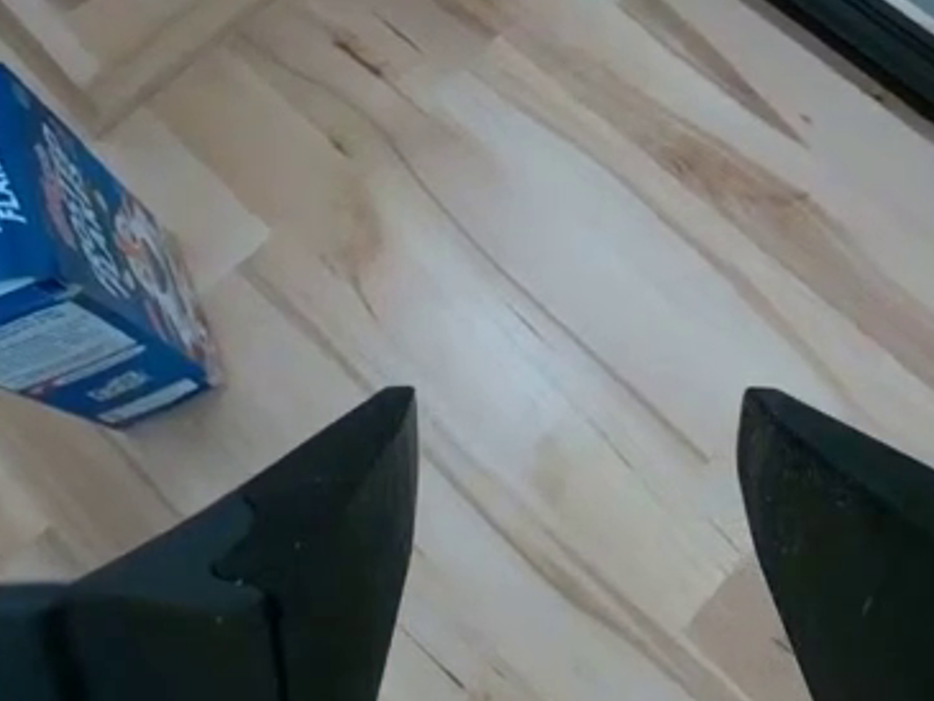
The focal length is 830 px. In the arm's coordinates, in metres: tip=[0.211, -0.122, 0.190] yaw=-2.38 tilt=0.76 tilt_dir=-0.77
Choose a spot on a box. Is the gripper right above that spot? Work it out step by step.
Box: pixel (47, 303)
Going straight down, the gripper lands at: (557, 553)
Gap right in the picture ≈ -0.126 m
Gap up in the picture ≈ 0.049 m
Picture right, in the arm's axes = (cos(yaw), sin(yaw)) = (cos(-2.38), sin(-2.38)) = (-0.724, -0.690)
Picture up, in the arm's axes = (-sin(yaw), cos(yaw)) = (0.690, -0.724)
Move = gap right × picture right + gap up × picture up = -0.126 × (-0.724, -0.690) + 0.049 × (0.690, -0.724) = (0.125, 0.051) m
Target = tip + move = (0.211, -0.122) + (0.125, 0.051) = (0.336, -0.071) m
Distance to move = √(0.125² + 0.051²) = 0.135 m
Lined up (within 0.02 m)? 0.135 ≥ 0.02, so no
